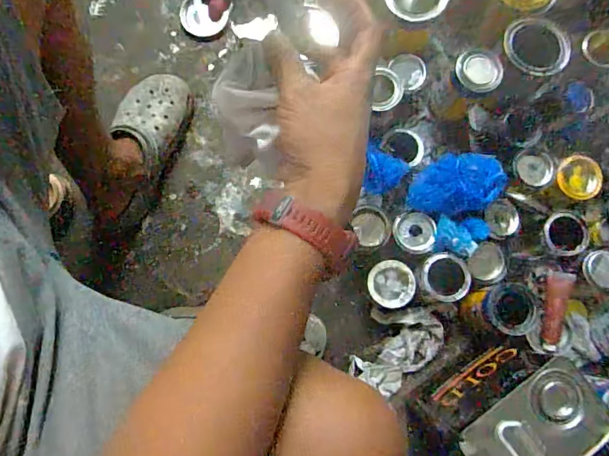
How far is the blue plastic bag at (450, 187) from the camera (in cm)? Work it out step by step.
Edges: (408, 187), (507, 181)
Real span ~ 15.8 cm
Span in pixels = sqrt((507 - 408)**2 + (187 - 181)**2) = 99 px
Focal length ~ 450 px
Depth = focal length * real span / span in pixels = 450 * 15.8 / 99 = 71.8 cm
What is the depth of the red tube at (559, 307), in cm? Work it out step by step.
Edges: (565, 272), (546, 345)
Real span ~ 11.5 cm
Span in pixels = sqrt((565 - 546)**2 + (345 - 272)**2) = 75 px
Depth = focal length * real span / span in pixels = 450 * 11.5 / 75 = 69.0 cm
